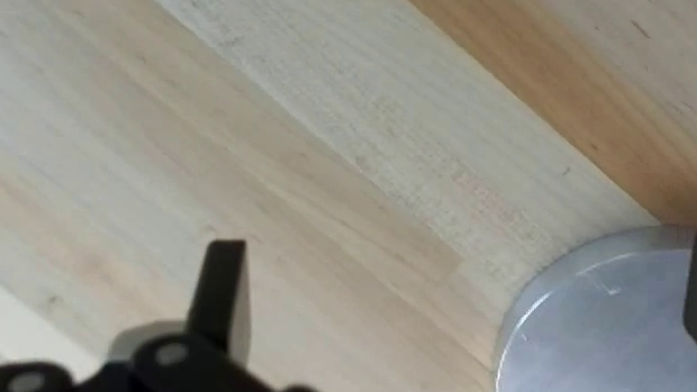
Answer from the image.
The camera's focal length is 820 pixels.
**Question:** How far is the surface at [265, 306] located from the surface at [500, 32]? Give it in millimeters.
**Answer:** 158 millimeters

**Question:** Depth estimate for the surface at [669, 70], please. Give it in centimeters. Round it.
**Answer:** 31 centimeters

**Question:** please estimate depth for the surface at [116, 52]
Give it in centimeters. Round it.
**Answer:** 33 centimeters

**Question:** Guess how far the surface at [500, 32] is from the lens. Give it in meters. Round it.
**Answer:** 0.31 meters

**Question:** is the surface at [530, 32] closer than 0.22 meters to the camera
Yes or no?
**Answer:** no

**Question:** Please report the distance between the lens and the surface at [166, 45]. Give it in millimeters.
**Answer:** 330 millimeters

